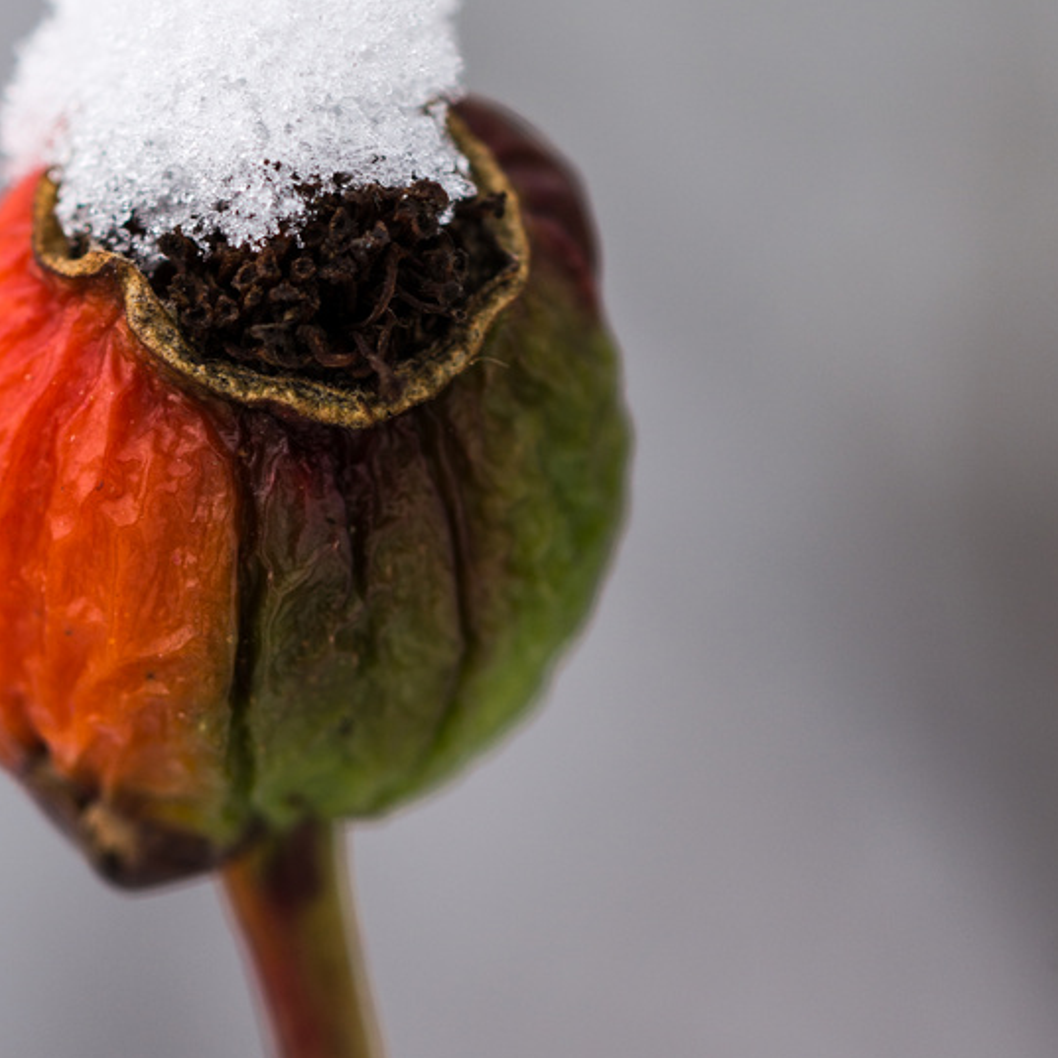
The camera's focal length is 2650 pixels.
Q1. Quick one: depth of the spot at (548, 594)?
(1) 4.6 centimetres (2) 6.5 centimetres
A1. (2) 6.5 centimetres

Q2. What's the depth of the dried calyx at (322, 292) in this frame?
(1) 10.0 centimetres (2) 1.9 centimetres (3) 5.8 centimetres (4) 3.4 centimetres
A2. (3) 5.8 centimetres

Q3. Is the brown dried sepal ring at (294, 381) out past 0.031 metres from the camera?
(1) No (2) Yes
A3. (2) Yes

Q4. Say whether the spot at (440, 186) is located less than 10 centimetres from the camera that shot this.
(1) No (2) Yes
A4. (2) Yes

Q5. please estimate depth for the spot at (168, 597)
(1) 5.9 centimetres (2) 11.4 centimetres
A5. (1) 5.9 centimetres

